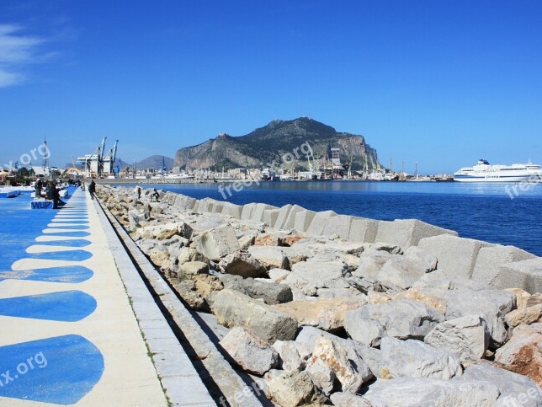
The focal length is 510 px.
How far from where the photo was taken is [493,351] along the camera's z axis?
226 inches

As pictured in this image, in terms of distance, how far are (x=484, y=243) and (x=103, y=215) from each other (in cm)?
1301

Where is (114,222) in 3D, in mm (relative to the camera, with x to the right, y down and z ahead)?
(-4926, 586, 16349)

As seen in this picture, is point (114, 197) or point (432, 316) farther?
point (114, 197)

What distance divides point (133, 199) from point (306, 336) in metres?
25.8

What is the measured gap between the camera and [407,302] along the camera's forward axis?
589cm

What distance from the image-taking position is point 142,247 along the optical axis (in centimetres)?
1118

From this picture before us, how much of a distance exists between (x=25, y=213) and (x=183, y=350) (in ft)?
52.0

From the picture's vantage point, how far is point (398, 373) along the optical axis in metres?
4.77

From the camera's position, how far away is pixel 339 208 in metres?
44.6

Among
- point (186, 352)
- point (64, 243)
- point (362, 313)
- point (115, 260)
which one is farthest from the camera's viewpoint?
point (64, 243)

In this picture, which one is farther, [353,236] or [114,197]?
[114,197]

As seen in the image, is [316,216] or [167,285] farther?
[316,216]

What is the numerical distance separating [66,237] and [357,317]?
328 inches

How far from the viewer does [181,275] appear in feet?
26.0

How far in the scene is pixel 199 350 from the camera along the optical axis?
4552 millimetres

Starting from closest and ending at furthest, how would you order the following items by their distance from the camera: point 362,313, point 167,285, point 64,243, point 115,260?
1. point 362,313
2. point 167,285
3. point 115,260
4. point 64,243

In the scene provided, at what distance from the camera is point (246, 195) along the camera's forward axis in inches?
3018

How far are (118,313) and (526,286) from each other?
19.7 feet

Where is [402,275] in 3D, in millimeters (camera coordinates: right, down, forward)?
(2249, 1222, 8674)

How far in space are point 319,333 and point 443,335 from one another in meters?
1.40

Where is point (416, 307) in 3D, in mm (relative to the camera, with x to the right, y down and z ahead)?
(1655, 1190, 5789)

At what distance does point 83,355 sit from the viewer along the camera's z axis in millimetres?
4400
